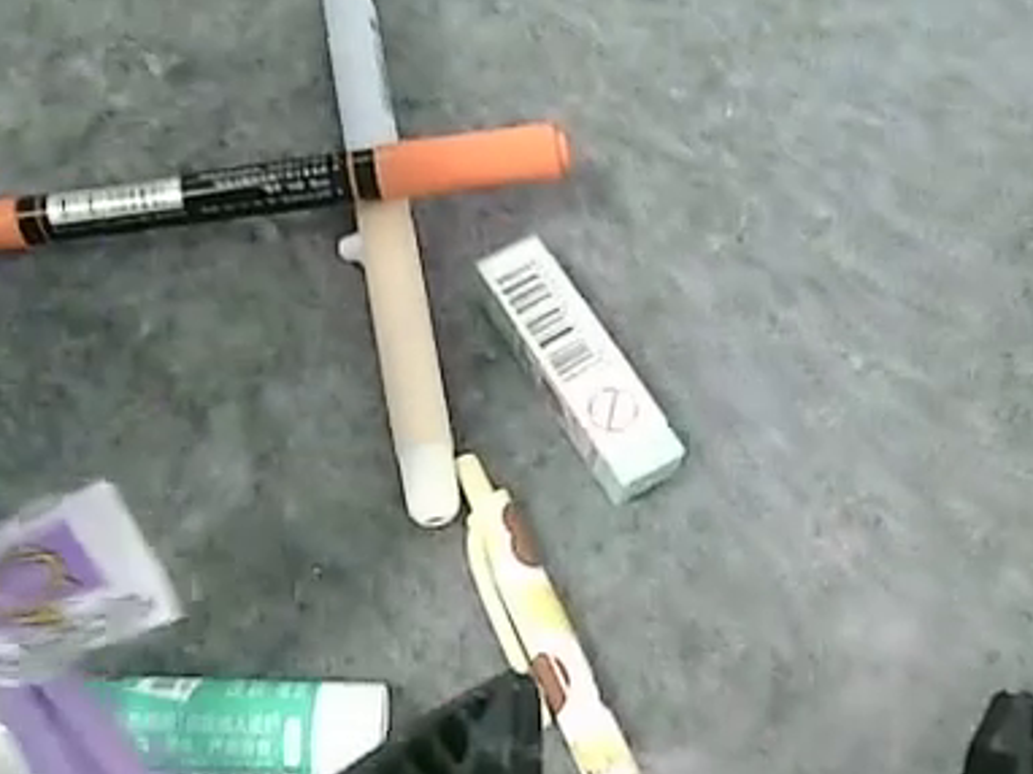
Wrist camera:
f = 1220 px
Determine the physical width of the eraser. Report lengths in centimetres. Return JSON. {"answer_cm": 1.8}
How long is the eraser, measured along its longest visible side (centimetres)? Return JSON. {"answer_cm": 6.4}
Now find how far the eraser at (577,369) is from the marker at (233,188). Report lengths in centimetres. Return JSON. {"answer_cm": 8.4}
